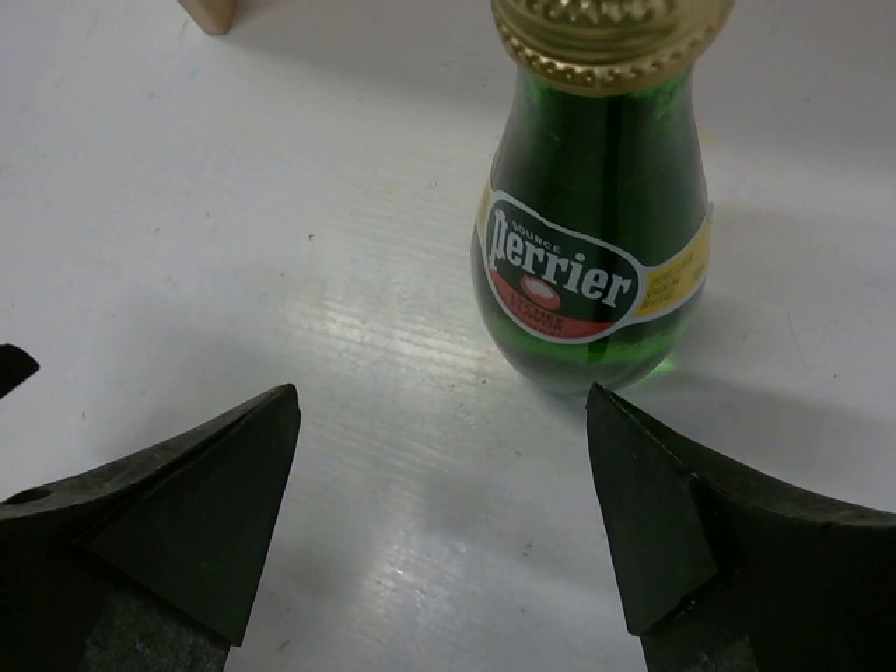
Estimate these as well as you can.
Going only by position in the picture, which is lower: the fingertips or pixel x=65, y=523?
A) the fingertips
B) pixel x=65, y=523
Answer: B)
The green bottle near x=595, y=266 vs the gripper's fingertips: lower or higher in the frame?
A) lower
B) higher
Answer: B)
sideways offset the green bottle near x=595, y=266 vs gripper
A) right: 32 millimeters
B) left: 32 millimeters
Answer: A)
